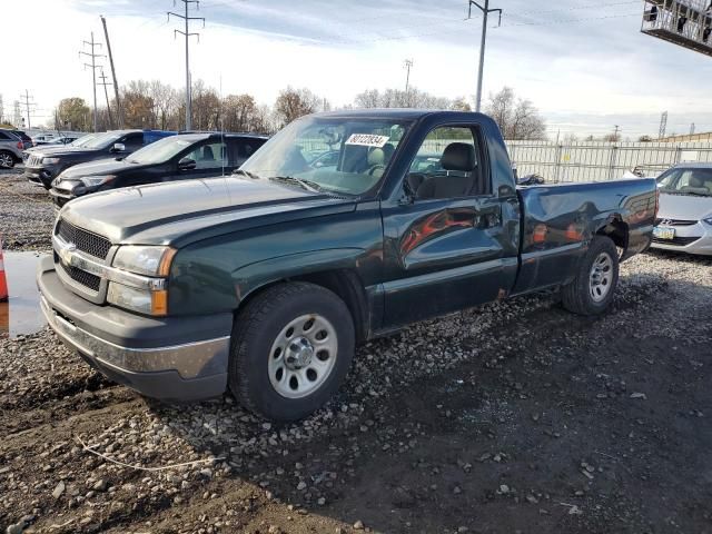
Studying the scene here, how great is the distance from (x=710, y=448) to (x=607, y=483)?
89 centimetres

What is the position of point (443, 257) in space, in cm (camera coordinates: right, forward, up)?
(63, 398, 7)

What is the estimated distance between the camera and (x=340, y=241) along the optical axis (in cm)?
337

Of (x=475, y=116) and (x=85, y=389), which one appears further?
(x=475, y=116)

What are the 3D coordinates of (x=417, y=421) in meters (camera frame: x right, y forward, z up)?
(0.39, 3.53, -0.98)

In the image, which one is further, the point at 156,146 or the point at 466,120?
the point at 156,146

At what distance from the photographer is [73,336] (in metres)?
3.10

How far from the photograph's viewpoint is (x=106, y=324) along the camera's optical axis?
9.35ft

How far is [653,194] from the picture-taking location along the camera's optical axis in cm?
623

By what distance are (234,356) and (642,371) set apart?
3309 millimetres

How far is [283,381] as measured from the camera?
10.8 ft

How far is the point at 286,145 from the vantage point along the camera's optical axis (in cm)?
461

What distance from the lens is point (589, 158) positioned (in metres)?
26.0

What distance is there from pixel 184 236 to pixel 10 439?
1.55m

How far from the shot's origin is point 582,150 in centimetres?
2612

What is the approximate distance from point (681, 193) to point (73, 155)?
13062 millimetres

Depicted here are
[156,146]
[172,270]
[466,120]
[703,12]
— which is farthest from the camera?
[703,12]

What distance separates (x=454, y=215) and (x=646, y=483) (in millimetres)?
2059

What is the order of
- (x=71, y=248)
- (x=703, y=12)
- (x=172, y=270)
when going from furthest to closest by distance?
1. (x=703, y=12)
2. (x=71, y=248)
3. (x=172, y=270)

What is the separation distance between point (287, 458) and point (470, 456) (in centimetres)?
104

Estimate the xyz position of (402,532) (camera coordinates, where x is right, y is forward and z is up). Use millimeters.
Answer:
(212, 2549, -1221)

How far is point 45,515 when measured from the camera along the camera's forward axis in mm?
2527

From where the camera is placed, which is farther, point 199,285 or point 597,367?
point 597,367
